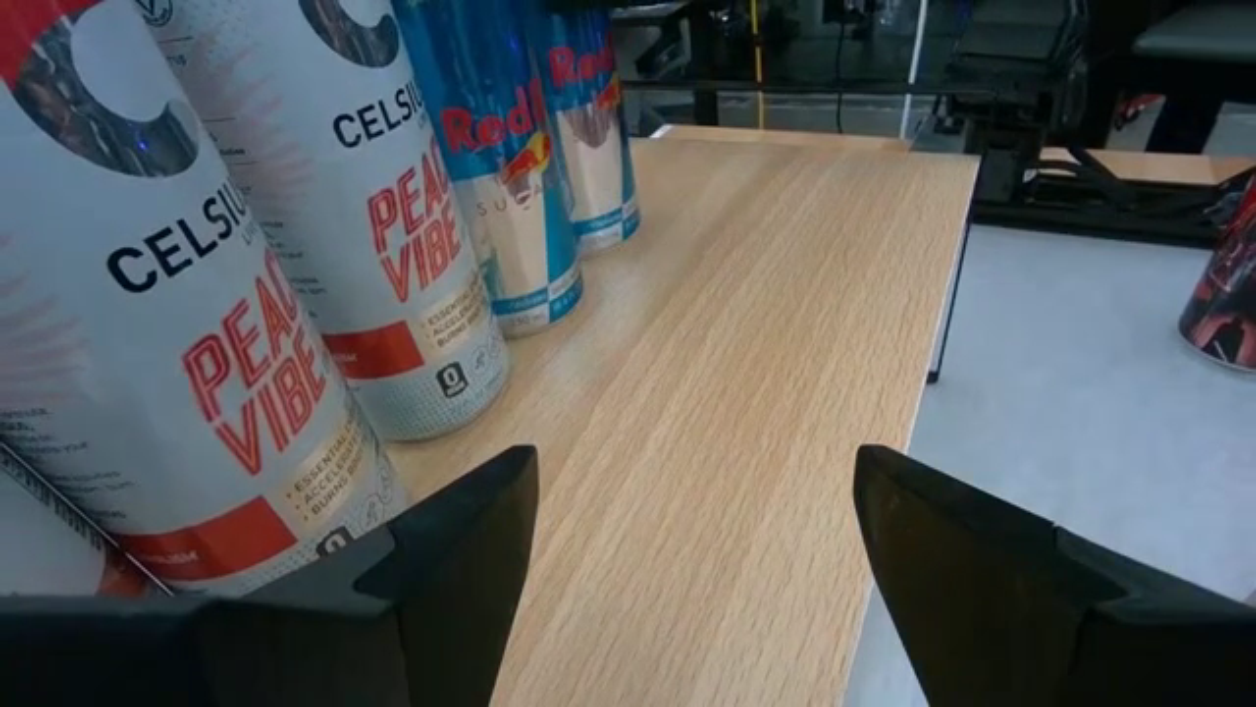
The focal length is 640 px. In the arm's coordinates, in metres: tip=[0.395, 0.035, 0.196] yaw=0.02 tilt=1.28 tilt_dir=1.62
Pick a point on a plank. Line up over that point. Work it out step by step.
Plank: pixel (766, 374)
Spot straight below the gripper: (706, 636)
Offset right in the image ≈ 0.028 m
Offset up in the image ≈ 0.087 m
Image right, in the arm's axes = (cos(yaw), sin(yaw)) = (cos(0.02), sin(0.02)) = (1.000, 0.020)
Image up, in the arm's axes = (-sin(yaw), cos(yaw)) = (-0.020, 1.000)
Move = offset right × image right + offset up × image up = 0.028 × (1.000, 0.020) + 0.087 × (-0.020, 1.000) = (0.026, 0.088) m
Target = tip + move = (0.395, 0.035) + (0.026, 0.088) = (0.421, 0.123) m
Distance to move = √(0.026² + 0.088²) = 0.092 m
Lined up already (within 0.02 m)? 0.092 ≥ 0.02, so no
